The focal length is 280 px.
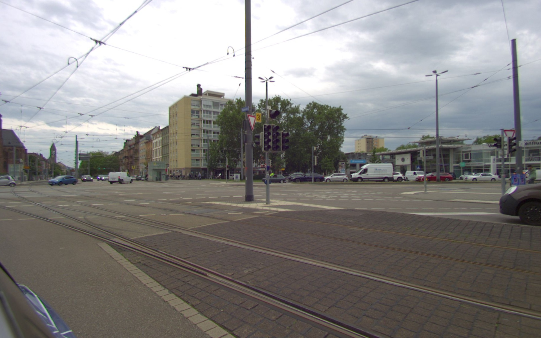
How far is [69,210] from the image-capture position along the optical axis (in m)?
11.0

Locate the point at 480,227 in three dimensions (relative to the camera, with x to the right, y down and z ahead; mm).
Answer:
(5120, 1376, 6710)

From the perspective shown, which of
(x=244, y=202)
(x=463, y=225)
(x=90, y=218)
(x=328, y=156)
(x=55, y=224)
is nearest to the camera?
(x=463, y=225)

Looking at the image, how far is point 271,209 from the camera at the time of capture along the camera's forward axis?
10.6 metres

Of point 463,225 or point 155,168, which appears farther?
point 155,168

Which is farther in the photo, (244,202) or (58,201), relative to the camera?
(58,201)

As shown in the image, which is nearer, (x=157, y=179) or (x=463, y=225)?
(x=463, y=225)

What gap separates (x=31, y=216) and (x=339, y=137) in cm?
6839

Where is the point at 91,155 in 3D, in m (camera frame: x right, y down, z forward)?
(-38.83, -2.61, 62.52)

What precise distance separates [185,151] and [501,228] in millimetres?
76631

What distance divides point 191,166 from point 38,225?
238 ft

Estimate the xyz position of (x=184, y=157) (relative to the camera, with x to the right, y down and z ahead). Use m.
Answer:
(-22.61, -2.91, 77.57)

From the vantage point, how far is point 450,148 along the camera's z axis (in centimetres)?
6351

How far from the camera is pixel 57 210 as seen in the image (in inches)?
438

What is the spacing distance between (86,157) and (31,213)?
60134 millimetres

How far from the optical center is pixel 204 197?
1577cm

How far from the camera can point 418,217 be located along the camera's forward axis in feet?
26.3

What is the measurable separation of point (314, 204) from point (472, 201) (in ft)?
28.6

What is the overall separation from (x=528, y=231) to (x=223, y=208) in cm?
918

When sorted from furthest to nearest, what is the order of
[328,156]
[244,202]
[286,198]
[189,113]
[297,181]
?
[189,113] > [328,156] > [297,181] > [286,198] > [244,202]

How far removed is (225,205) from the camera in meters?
12.3

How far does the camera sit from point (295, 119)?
236 ft

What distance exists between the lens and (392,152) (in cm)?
7719
